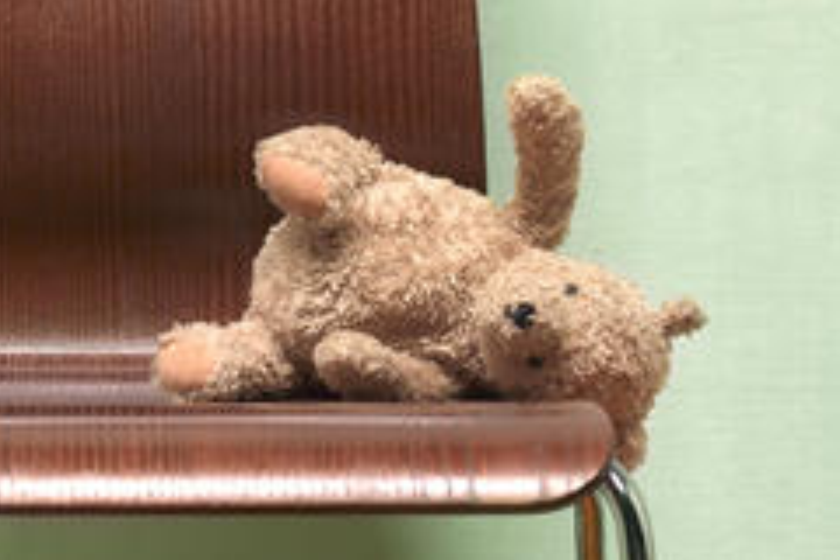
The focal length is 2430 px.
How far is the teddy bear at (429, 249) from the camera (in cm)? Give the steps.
Opposite edges: (170, 328), (702, 328)
Actual size ~ 22.7 cm
Apparent size = 702 - 170 = 532 px
Depth = focal length * actual size / apparent size = 2430 * 22.7 / 532 = 103.7 cm
